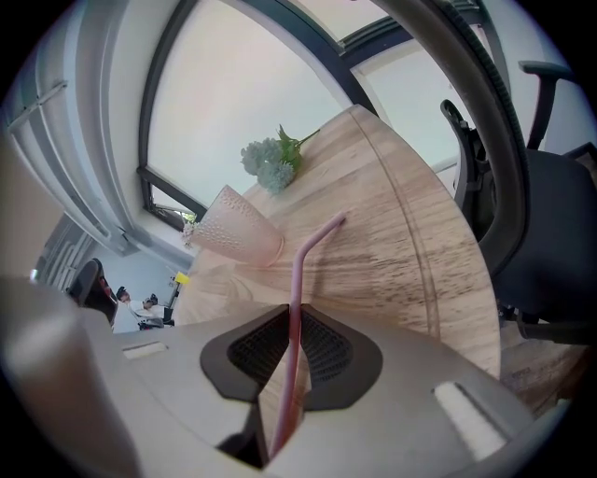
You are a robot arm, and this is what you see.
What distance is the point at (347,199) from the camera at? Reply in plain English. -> From the viewpoint of this photo, the point at (347,199) is 14.4 centimetres away.
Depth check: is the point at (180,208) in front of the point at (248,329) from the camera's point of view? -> nope
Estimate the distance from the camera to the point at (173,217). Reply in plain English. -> The camera is separated from the point at (173,217) by 175.8 centimetres.
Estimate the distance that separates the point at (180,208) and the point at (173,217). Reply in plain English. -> The Euclidean distance from the point at (180,208) to the point at (173,217) measures 38.6 centimetres.
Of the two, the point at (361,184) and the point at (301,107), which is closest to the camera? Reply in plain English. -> In the depth comparison of the point at (361,184) and the point at (301,107), the closer one is the point at (361,184).
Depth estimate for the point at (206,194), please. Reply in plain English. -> Along the camera's viewing axis, the point at (206,194) is 124.7 centimetres out.
